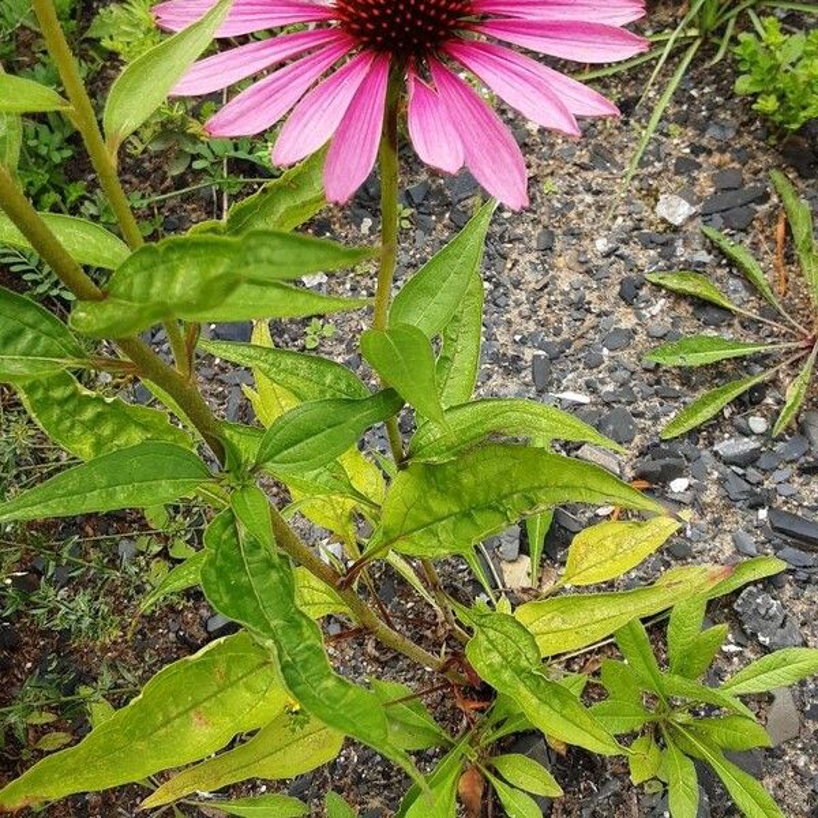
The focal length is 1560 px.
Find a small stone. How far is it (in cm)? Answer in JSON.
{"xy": [783, 717], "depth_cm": 58.5}
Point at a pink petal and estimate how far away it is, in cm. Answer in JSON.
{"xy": [567, 38], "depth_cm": 43.0}
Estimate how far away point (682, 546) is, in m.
0.626
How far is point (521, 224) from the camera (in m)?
0.716
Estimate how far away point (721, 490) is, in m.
0.638
